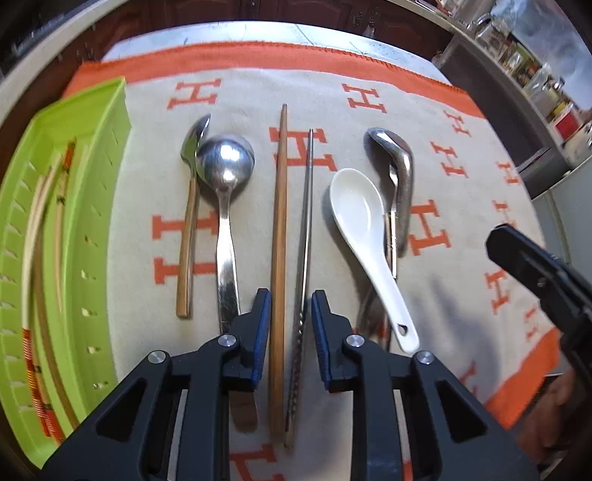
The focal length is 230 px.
| far object the spot at (x=207, y=165) vs the spot at (x=404, y=92) | The spot at (x=404, y=92). |
| the spot at (x=188, y=325) depth value | 11.6 centimetres. |
| viewer distance to the spot at (x=232, y=171) | 13.9 centimetres. |
| farther from viewpoint the spot at (x=466, y=155) vs the spot at (x=152, y=314) | The spot at (x=466, y=155). |
| depth reading for the spot at (x=186, y=234) | 13.0 centimetres. |
